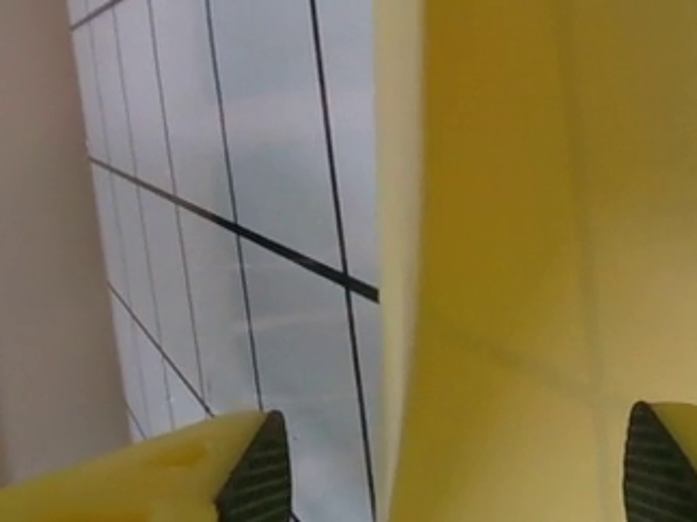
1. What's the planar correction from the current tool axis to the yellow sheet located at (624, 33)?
0.9 in to the right, 1.3 in up
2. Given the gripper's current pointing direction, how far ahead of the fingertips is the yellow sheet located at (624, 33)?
1.7 in
